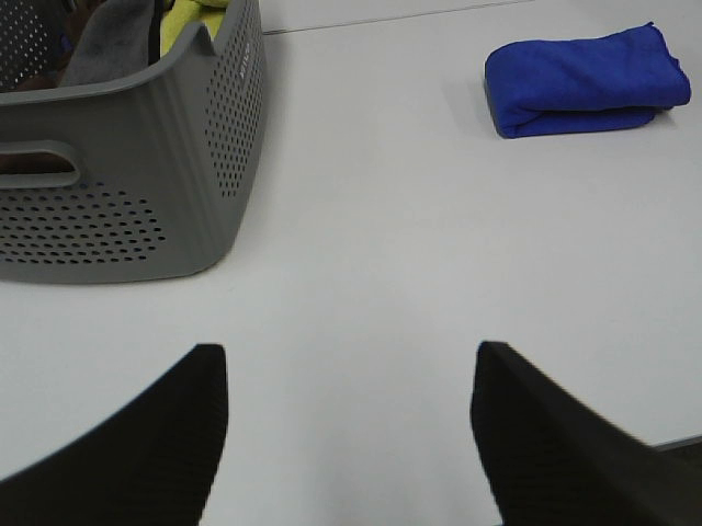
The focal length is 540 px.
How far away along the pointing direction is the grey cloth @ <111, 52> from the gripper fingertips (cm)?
about 39 cm
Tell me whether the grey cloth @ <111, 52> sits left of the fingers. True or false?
true
